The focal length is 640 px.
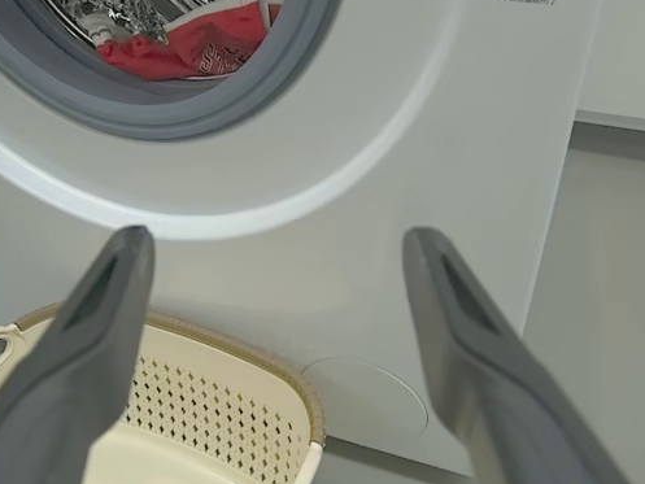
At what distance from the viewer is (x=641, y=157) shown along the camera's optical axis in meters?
1.043

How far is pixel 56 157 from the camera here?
48.2 cm

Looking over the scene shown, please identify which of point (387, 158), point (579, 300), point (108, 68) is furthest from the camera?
point (579, 300)

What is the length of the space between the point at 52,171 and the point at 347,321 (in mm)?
264

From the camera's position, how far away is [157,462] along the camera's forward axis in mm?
567

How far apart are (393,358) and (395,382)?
25 mm

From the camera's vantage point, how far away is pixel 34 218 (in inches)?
19.91

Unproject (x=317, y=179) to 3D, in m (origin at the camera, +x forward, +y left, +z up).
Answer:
(0.428, 0.005, 0.043)

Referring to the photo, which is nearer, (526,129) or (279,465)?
(526,129)

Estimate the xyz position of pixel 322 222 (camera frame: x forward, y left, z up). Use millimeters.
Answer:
(427, 2, 14)

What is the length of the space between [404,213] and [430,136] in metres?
0.055

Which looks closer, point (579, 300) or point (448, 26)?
point (448, 26)

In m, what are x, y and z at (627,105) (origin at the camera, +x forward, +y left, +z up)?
(0.936, -0.425, 0.193)

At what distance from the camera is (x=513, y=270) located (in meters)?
0.411

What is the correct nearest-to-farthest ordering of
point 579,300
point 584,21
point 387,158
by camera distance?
point 584,21 < point 387,158 < point 579,300

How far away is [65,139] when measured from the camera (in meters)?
0.473

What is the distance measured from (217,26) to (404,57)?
0.167 m

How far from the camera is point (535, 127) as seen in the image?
1.163 ft

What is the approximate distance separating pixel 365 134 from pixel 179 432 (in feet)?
1.092

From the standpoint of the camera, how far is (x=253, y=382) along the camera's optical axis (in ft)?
1.648

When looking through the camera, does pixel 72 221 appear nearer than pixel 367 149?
No

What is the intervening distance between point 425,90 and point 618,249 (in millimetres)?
586

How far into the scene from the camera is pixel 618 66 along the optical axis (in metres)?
0.909
